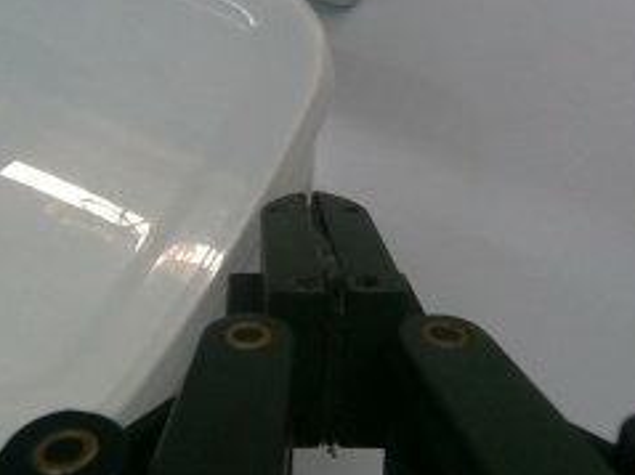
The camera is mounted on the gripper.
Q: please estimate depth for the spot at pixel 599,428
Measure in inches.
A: 5.8 in.
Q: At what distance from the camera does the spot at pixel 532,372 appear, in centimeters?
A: 15.1 cm.
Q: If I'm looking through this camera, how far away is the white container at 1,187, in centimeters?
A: 17.0 cm.
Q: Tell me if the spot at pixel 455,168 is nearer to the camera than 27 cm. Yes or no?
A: Yes.
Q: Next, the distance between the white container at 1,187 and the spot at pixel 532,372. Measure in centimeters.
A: 16.0 cm.
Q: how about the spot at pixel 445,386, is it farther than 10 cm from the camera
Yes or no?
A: No.
